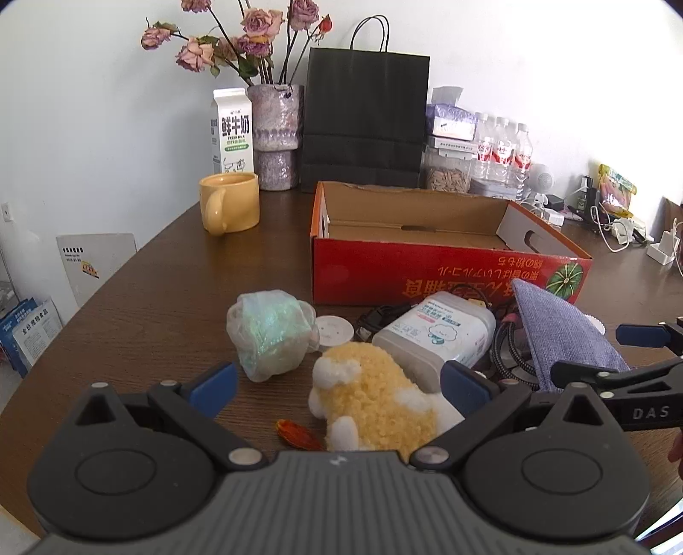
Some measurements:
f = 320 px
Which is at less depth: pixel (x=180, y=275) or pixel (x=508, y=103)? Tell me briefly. Pretty sure it's pixel (x=180, y=275).
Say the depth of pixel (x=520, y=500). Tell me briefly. It's about 4.1 cm away.
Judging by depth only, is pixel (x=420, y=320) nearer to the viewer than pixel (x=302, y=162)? yes
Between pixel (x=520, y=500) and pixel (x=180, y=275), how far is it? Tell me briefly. 38.5 cm or so.
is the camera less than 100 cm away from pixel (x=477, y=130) yes
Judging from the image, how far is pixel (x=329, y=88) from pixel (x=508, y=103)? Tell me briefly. Around 46.7 cm, point to point.
